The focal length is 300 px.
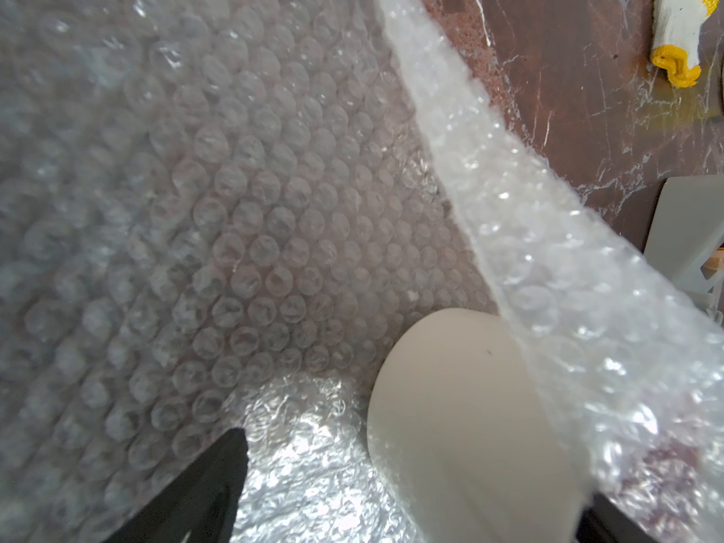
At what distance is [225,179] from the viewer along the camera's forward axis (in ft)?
0.327

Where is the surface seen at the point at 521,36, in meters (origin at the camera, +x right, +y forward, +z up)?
(0.085, 0.157, 0.118)

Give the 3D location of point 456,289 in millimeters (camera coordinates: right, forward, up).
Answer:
(47, 149, -9)

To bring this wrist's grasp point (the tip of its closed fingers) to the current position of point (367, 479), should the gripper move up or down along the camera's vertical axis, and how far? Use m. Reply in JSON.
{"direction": "down", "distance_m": 0.035}

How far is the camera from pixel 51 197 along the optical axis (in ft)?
0.270

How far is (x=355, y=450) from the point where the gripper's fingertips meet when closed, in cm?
4.0

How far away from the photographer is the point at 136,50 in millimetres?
88

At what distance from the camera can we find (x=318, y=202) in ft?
0.374

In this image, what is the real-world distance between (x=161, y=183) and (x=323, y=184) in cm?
5.0

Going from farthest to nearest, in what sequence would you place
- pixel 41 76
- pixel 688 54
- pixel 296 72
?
pixel 688 54 → pixel 296 72 → pixel 41 76

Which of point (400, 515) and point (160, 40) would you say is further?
point (400, 515)

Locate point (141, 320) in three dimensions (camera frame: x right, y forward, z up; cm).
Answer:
(-6.4, 9.3, -1.3)

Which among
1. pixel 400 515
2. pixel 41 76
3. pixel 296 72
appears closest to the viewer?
pixel 41 76

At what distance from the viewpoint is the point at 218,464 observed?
0.267 feet

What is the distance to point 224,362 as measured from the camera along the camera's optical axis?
10.4 centimetres

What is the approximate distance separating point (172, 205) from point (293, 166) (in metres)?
0.039

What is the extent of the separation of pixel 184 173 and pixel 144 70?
0.089 feet

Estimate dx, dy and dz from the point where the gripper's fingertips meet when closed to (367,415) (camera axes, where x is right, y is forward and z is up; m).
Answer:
(-0.003, 0.034, -0.007)

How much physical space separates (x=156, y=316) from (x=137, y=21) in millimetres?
78

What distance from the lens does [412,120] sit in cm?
13.0

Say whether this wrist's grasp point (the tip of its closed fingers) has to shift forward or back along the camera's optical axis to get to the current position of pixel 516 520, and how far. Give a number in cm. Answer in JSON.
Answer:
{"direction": "back", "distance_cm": 2.6}

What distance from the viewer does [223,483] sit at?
3.29 inches

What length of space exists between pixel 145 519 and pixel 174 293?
0.175ft

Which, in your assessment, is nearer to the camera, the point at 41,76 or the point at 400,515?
the point at 41,76

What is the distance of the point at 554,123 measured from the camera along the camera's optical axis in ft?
0.578

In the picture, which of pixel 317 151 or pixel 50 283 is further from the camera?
pixel 317 151
